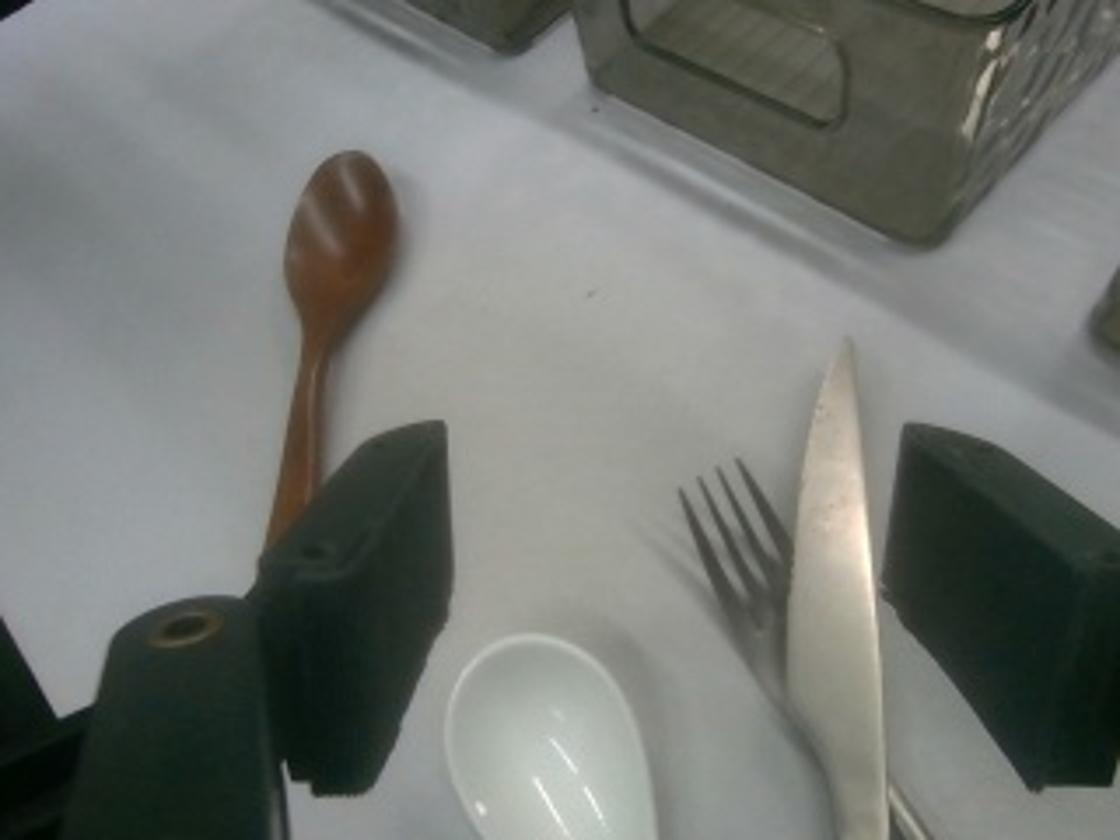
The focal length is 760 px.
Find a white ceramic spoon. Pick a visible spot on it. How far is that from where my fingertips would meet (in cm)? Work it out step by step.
Where the fingertips would meet: pixel (661, 464), depth ≈ 11.2 cm
White ceramic spoon: pixel (551, 743), depth ≈ 16.8 cm
Ahead = object depth - fingertip depth = 16.8 - 11.2 = 5.6 cm
Right of the fingertips ≈ -2.0 cm
Down from the fingertips ≈ 6.5 cm
Distance = sqrt(ahead^2 + right^2 + down^2) = sqrt(5.6^2 + (-2.0)^2 + 6.5^2) = 8.8 cm
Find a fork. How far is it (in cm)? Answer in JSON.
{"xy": [736, 540], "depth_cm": 19.7}
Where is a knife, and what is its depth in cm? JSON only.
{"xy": [838, 579], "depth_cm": 17.7}
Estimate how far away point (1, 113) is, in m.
0.362
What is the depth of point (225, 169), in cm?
31.1
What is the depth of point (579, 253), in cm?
25.5
